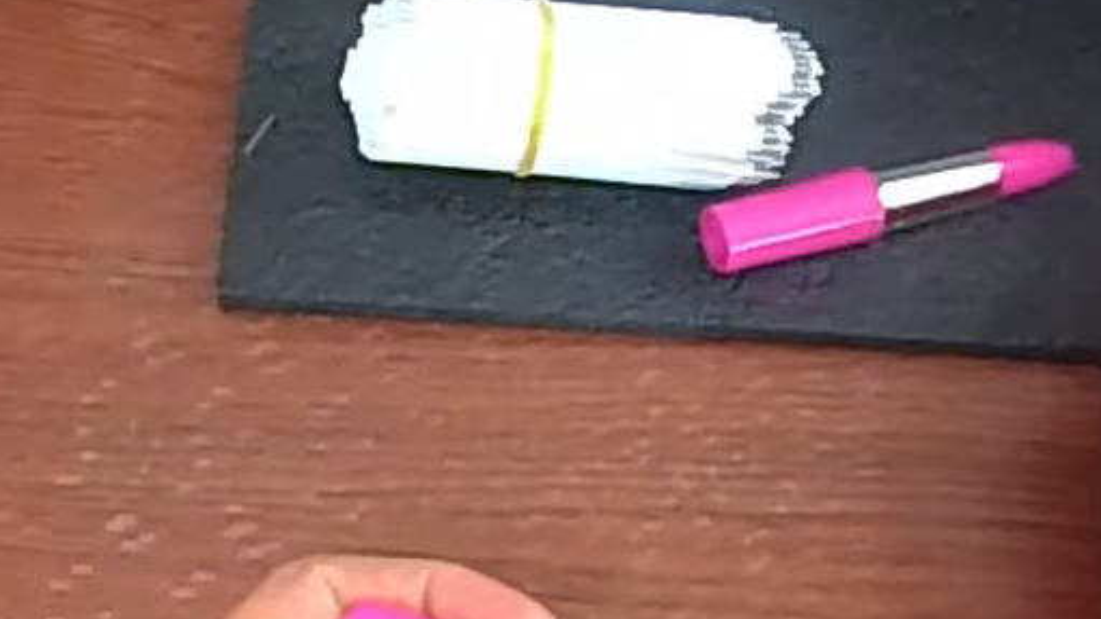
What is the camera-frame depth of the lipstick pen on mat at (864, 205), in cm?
38.7
